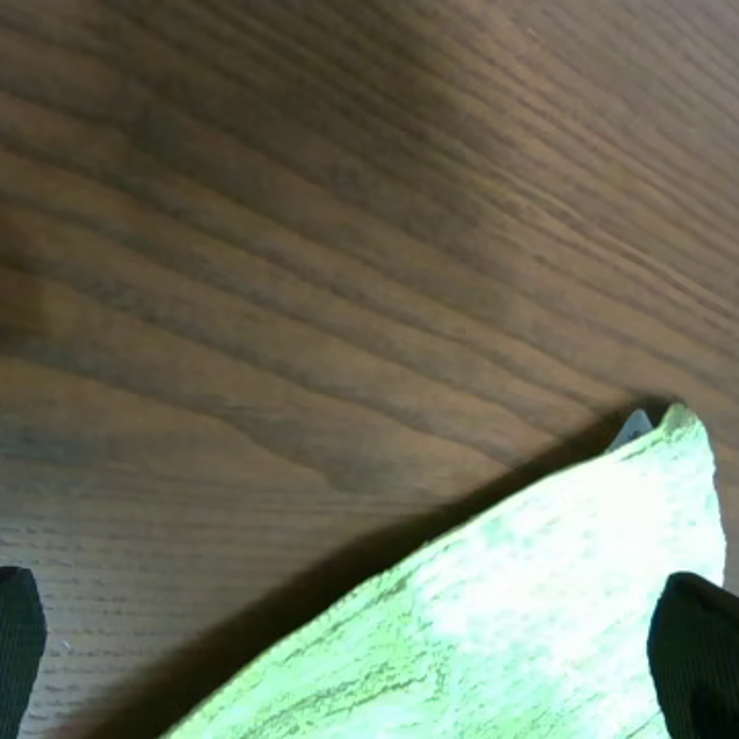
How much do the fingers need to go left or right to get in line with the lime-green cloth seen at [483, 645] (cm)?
right by 4.6
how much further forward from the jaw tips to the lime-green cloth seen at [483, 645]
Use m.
0.080
